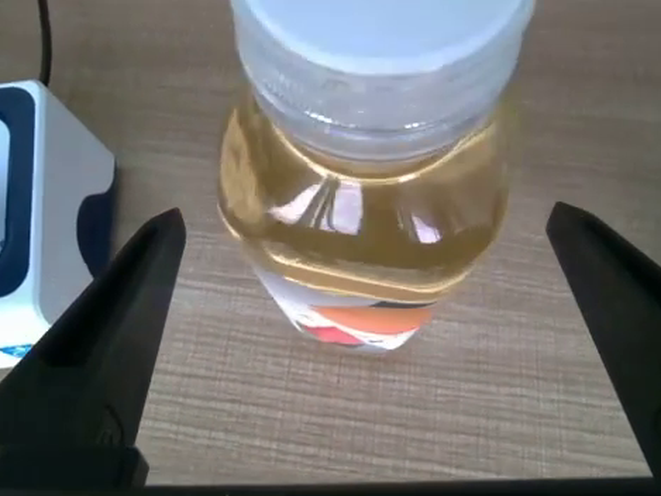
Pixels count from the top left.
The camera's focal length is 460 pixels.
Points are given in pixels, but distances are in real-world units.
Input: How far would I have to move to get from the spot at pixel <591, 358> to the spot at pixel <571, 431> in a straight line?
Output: Close to 3.5 cm.
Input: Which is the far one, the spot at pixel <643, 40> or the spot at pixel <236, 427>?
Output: The spot at pixel <643, 40> is deeper.
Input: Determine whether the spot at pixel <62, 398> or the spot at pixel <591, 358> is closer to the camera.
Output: The nearer one is the spot at pixel <62, 398>.
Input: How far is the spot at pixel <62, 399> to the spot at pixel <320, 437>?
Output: It comes to 15.4 cm.
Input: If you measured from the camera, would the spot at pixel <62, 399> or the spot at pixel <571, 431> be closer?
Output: The spot at pixel <62, 399>, I think.
